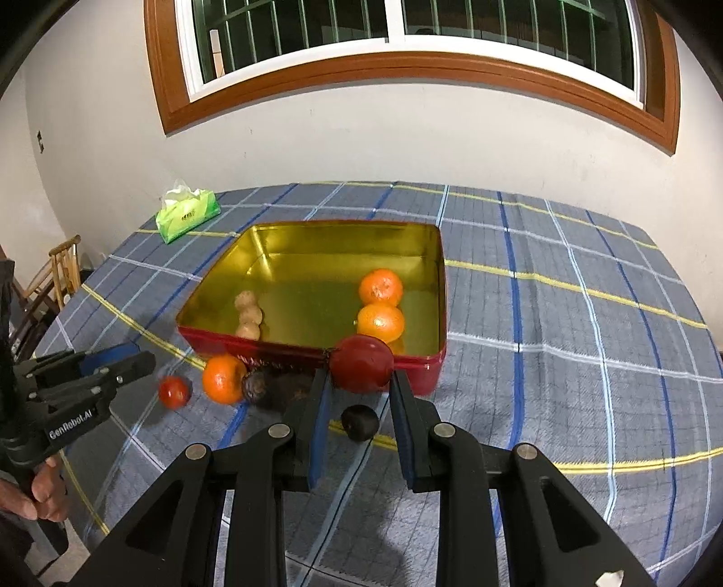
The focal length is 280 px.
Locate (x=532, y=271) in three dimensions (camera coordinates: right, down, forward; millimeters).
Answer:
(213, -44, 295)

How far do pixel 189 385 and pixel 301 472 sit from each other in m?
0.221

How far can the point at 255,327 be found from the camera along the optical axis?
0.806 ft

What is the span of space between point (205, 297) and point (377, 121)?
53.8 cm

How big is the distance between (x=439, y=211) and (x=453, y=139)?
0.852ft

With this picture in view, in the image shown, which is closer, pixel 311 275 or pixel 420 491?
pixel 420 491

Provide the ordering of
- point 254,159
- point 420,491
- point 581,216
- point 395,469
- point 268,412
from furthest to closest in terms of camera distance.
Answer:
point 254,159
point 581,216
point 268,412
point 395,469
point 420,491

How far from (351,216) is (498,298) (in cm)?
25.8

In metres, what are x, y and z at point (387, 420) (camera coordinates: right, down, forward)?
(0.020, 0.084, 0.193)

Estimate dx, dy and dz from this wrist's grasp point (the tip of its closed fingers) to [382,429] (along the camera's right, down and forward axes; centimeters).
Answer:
(1.5, 5.2, 5.9)

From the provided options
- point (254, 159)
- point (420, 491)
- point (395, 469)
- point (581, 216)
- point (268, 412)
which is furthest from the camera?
point (254, 159)

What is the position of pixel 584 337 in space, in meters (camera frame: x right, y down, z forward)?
(0.233, 0.031, 0.218)

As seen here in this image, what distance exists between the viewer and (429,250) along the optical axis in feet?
1.011

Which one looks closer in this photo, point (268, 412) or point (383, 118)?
point (268, 412)

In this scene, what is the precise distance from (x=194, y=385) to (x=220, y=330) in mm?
68

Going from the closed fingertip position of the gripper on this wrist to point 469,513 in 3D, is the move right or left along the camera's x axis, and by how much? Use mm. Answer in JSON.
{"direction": "right", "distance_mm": 23}

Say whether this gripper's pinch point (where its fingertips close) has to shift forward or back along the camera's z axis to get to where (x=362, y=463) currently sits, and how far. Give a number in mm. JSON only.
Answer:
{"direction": "forward", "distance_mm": 41}

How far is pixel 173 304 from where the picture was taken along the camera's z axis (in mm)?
313

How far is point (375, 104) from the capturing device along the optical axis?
0.508m

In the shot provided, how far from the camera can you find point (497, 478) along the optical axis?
0.062 metres

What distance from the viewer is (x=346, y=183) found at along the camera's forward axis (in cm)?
53.3

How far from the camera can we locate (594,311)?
0.782 ft

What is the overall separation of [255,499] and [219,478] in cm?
2.1

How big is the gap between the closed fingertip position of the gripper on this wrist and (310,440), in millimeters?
57

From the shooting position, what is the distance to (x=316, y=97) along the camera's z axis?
20.51 inches

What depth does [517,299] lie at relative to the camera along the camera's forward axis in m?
0.264

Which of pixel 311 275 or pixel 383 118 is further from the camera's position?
pixel 383 118
